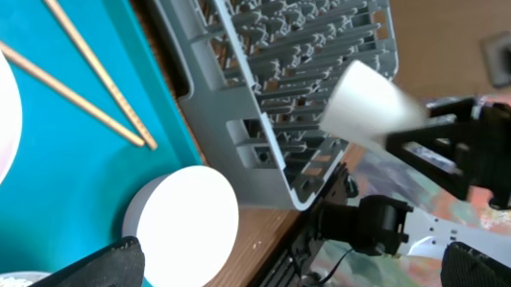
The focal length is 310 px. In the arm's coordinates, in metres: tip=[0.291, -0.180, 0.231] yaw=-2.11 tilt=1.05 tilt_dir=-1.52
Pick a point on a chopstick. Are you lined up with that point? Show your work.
Chopstick: at (74, 32)
Going straight down, the gripper lands at: (29, 193)
Gap right in the image ≈ 0.023 m
Gap up in the image ≈ 0.130 m
Image right, in the arm's axes = (cos(yaw), sin(yaw)) = (cos(-2.11), sin(-2.11)) = (-0.513, -0.858)
Image up, in the arm's axes = (-sin(yaw), cos(yaw)) = (0.858, -0.513)
Move = gap right * image right + gap up * image up = 0.023 * (-0.513, -0.858) + 0.130 * (0.858, -0.513) = (0.100, -0.086) m
Goal = tip + move = (0.291, -0.180) + (0.100, -0.086) = (0.391, -0.266) m
Length of the move = sqrt(0.100^2 + (-0.086)^2) = 0.132 m
Lined up (within 0.02 m)? 0.132 >= 0.02, so no
